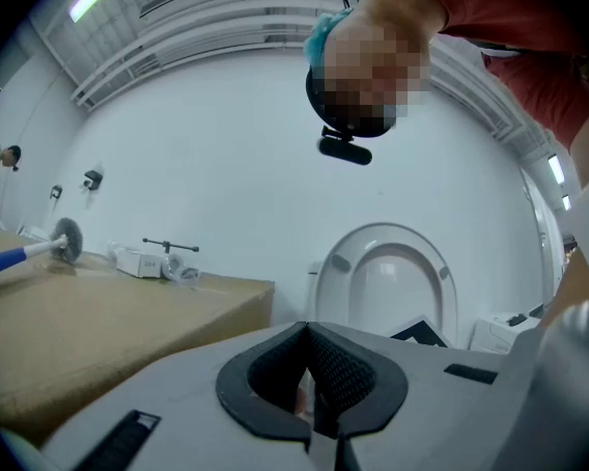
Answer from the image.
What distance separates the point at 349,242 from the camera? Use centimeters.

30.3 cm.

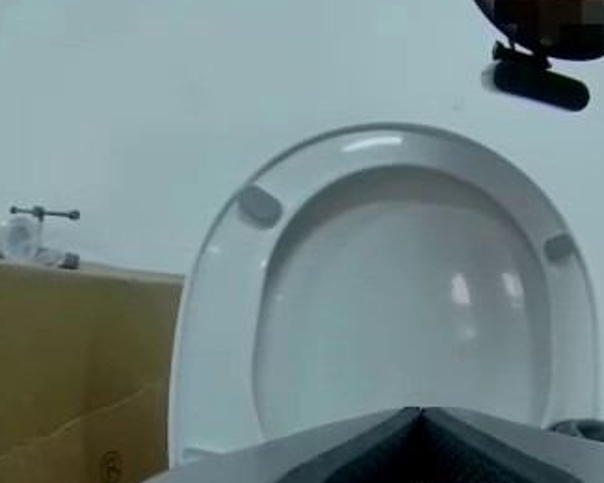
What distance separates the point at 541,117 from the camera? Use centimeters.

43.8 cm.

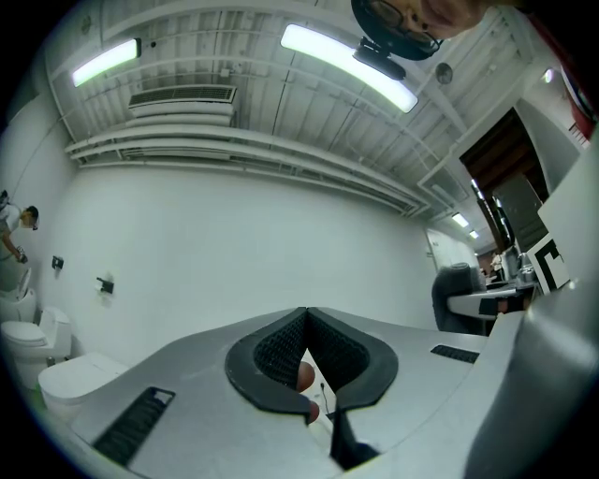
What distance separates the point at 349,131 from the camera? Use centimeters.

138.7 cm.

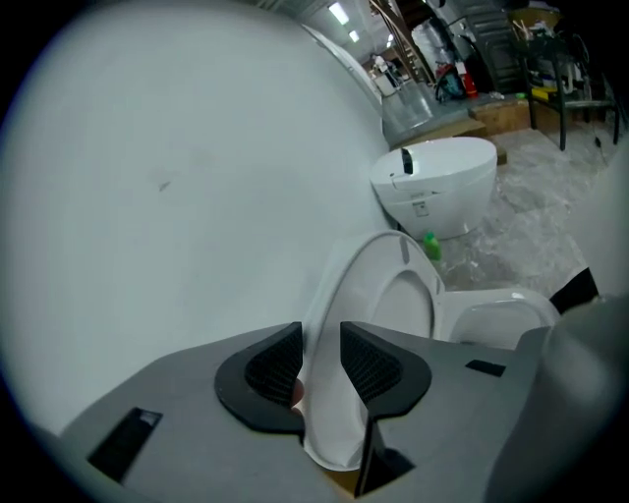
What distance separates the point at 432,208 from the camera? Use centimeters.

59.8 cm.

